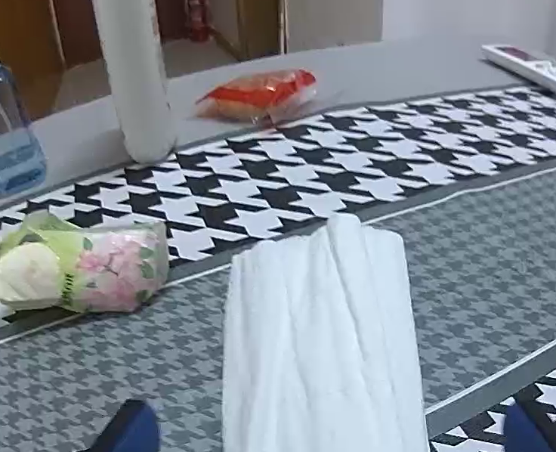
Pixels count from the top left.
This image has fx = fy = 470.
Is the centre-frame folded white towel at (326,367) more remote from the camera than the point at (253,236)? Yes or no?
no
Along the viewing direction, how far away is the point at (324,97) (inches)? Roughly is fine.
14 in
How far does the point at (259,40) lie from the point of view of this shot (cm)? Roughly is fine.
271 cm
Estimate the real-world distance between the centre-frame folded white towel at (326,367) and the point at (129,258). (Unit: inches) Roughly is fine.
4 in
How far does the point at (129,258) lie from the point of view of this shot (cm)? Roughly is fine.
19 cm
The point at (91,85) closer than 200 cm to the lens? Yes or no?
no
